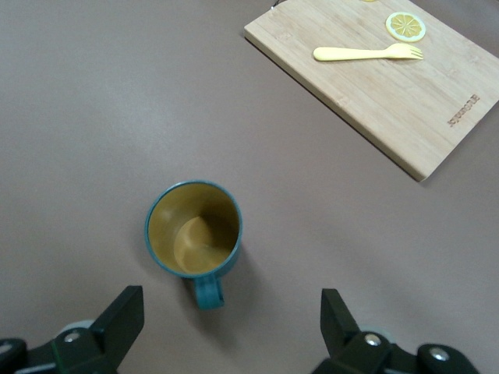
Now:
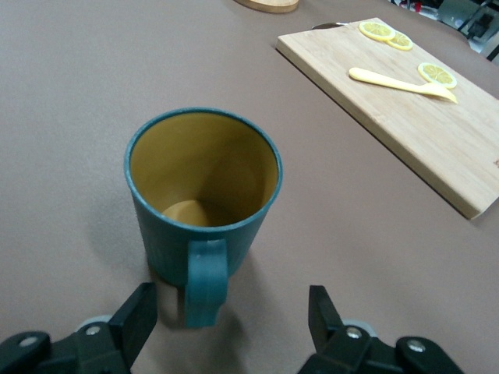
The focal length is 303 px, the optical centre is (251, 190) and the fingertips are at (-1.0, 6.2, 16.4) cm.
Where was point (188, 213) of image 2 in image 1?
[195, 228]
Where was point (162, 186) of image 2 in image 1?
[172, 222]
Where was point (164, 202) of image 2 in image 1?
[177, 226]
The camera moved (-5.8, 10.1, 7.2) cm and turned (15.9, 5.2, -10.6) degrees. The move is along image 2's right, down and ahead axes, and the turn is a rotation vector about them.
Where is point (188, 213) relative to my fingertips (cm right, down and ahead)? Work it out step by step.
In image 1: (195, 228)
Lens distortion: small
Without the rotation = (195, 228) rotated by (-15.9, -5.2, 10.6) degrees = (146, 305)
Disparity in y = 305 − 213 = 92 px
Pixels from centre = 305 − 190 = 115 px
Depth = (focal length × move down − pixels from centre × move ahead) ÷ disparity = (303 × 10.1 − 115 × 7.2) ÷ 92 = (3060.3 − 828) ÷ 92 = 2232.3 ÷ 92 = 24.3 cm
Right of the camera = (x − centre x) × depth ÷ focal length = (188 − 251) × 24.3 ÷ 303 = -5.1 cm
Down from the camera = (y − centre y) × depth ÷ focal length = (213 − 190) × 24.3 ÷ 303 = 1.8 cm
From the fingertips = (right, down, depth) − fingertips = (-5.1, 1.8, 24.3) − (-1.0, 6.2, 16.4) = (-4.1, -4.4, 7.9) cm
If I closed now, would that point be between the fingertips? no
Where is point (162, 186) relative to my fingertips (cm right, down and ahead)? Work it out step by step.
In image 1: (172, 222)
Lens distortion: small
Without the rotation = (172, 222) rotated by (-15.9, -5.2, 10.6) degrees = (122, 294)
Disparity in y = 294 − 186 = 108 px
Pixels from centre = 294 − 190 = 104 px
Depth = (focal length × move down − pixels from centre × move ahead) ÷ disparity = (303 × 10.1 − 104 × 7.2) ÷ 108 = (3060.3 − 748.8) ÷ 108 = 2311.5 ÷ 108 = 21.4 cm
Right of the camera = (x − centre x) × depth ÷ focal length = (162 − 251) × 21.4 ÷ 303 = -6.3 cm
Down from the camera = (y − centre y) × depth ÷ focal length = (186 − 190) × 21.4 ÷ 303 = -0.3 cm
From the fingertips = (right, down, depth) − fingertips = (-6.3, -0.3, 21.4) − (-1.0, 6.2, 16.4) = (-5.3, -6.5, 5.0) cm
If I closed now, would that point be between the fingertips? no
